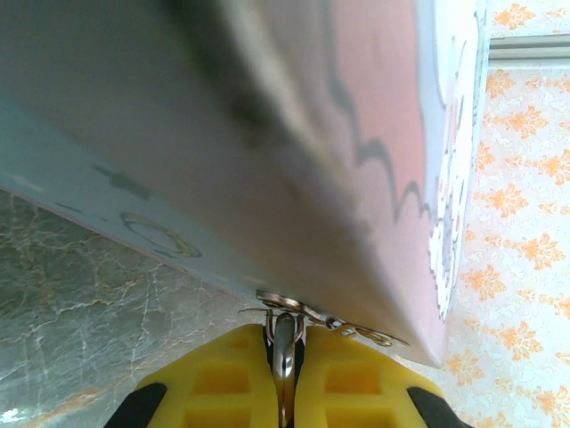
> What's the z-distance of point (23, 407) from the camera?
Around 9.4 cm
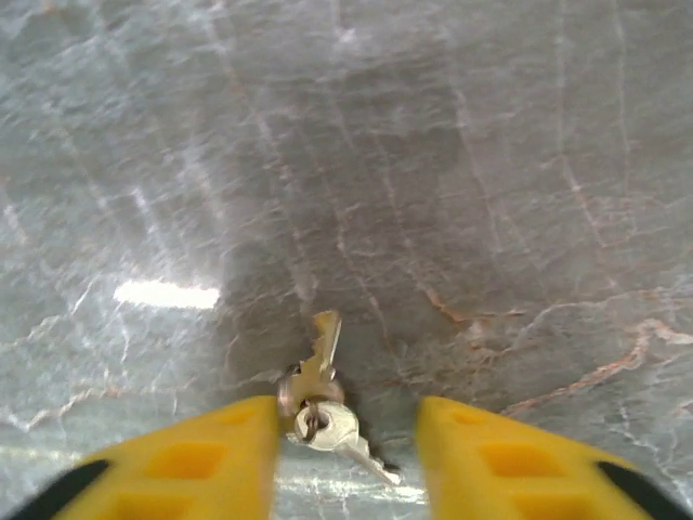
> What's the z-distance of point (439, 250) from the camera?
Around 8.1 cm
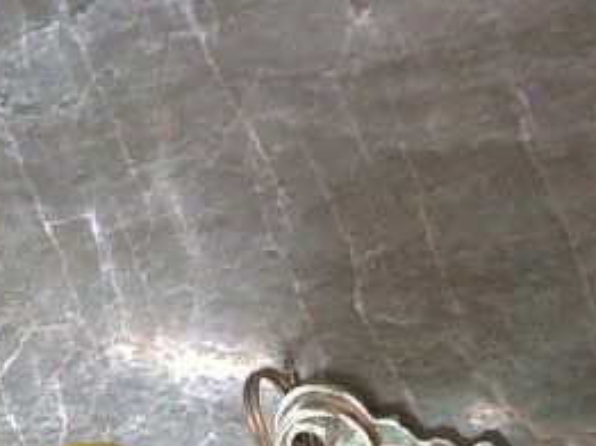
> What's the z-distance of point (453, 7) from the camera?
Around 10.2 cm
